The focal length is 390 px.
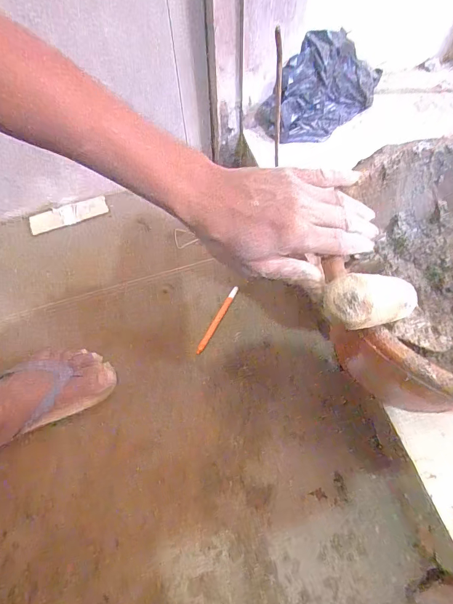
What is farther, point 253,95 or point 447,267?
point 253,95

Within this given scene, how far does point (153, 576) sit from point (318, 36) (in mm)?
779

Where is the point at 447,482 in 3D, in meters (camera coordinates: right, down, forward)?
(0.237, 0.194, 0.416)

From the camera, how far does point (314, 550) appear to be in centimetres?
47.0

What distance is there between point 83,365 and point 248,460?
274 mm

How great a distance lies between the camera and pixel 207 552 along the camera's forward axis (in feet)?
1.573

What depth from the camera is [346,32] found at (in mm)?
625

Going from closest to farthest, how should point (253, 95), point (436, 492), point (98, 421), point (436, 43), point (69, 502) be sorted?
1. point (436, 492)
2. point (69, 502)
3. point (98, 421)
4. point (253, 95)
5. point (436, 43)

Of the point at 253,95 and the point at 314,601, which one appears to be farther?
the point at 253,95

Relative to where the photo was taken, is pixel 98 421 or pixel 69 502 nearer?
pixel 69 502

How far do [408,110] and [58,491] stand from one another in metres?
0.832

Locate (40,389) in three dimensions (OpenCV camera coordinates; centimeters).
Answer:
(-25.9, 12.2, 53.9)

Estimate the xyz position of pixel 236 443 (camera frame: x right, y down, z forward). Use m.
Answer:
(0.014, 0.201, 0.548)

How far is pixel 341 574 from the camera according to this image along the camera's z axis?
0.458 m

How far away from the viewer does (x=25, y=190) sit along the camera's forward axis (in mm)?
717

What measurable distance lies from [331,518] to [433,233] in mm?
369

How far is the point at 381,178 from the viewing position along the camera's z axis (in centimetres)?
39.5

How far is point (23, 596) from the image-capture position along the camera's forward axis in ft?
1.451

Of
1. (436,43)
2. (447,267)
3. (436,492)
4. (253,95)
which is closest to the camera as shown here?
(436,492)

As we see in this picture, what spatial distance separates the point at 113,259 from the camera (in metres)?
0.726

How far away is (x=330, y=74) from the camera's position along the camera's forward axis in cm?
61.0

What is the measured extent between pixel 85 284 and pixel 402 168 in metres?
0.548

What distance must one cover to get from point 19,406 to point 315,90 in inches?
25.40
